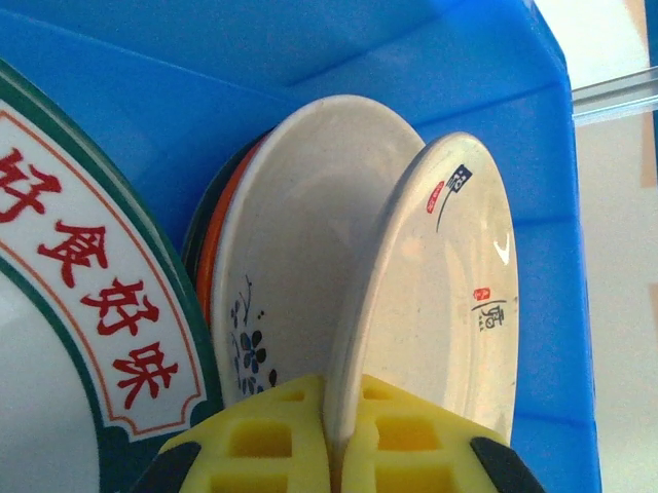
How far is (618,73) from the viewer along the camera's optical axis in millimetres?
470

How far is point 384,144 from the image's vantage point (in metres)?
0.16

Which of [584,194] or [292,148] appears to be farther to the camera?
[584,194]

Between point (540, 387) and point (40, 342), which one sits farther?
point (540, 387)

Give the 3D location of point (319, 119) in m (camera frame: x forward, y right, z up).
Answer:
(0.133, -0.003, 0.041)

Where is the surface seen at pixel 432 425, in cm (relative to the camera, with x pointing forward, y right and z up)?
(6.8, 1.7, -3.1)

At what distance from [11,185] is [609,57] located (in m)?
0.53

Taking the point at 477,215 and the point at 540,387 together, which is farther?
the point at 540,387

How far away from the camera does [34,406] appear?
0.08m

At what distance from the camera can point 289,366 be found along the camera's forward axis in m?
0.13

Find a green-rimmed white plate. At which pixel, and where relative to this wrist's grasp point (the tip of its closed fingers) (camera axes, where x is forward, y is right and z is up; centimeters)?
(82, 309), offset (-1.3, -5.1, 2.2)

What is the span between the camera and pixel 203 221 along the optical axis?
0.383ft

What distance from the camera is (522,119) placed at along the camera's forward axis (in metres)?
0.19

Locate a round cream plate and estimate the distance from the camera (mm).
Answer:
(452, 298), 161 mm

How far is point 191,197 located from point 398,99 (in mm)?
103

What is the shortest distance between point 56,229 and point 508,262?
0.530ft

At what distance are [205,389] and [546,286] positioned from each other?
0.17 metres

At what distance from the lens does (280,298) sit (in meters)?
0.13

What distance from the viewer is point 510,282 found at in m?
0.18
